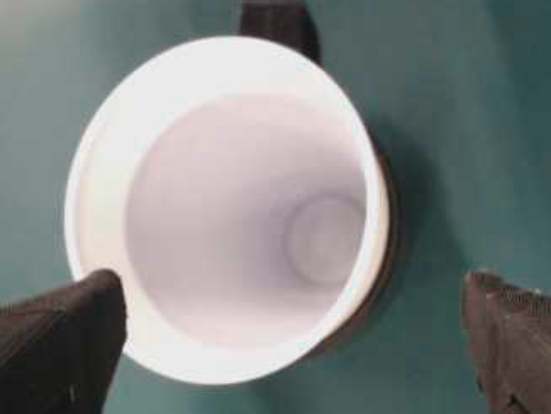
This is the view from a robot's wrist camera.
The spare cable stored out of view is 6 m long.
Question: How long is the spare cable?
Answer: The spare cable is 6 m long.

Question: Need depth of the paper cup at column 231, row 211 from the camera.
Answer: about 30.7cm

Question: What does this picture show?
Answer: It shows a close view into an empty white-lined container on a green surface, with a dark gripper finger on each side.

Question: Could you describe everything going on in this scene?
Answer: The camera looks down into an empty white cup-like container with a dark outside, resting on a teal-green surface. Two dark gripper fingers come in from the left and right edges. Something dark sticks out from behind the container at the top.

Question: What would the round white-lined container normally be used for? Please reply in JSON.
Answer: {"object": "cup-like container", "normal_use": "holding drinks or other contents"}

